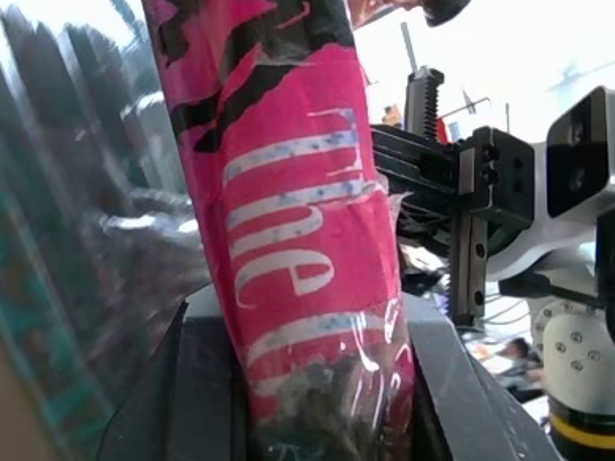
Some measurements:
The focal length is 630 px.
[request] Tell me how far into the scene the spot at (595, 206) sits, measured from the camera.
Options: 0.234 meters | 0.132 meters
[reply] 0.234 meters
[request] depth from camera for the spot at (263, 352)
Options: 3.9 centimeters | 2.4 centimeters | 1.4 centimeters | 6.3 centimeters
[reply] 6.3 centimeters
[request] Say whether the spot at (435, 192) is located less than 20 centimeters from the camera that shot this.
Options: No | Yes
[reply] No
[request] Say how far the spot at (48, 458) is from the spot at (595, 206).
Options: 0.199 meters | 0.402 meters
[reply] 0.199 meters
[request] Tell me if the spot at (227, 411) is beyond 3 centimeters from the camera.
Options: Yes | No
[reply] Yes
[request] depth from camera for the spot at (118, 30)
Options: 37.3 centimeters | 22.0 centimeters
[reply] 22.0 centimeters
